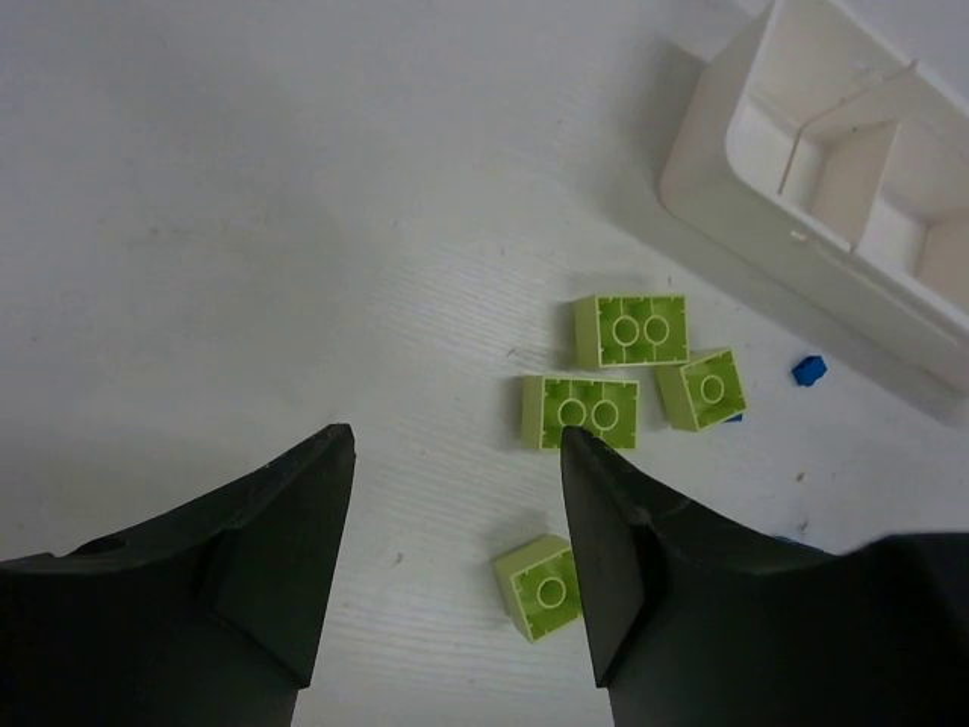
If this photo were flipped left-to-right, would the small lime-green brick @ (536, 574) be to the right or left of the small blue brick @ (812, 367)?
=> Right.
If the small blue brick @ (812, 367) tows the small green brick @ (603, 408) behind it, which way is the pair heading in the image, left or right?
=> Right.
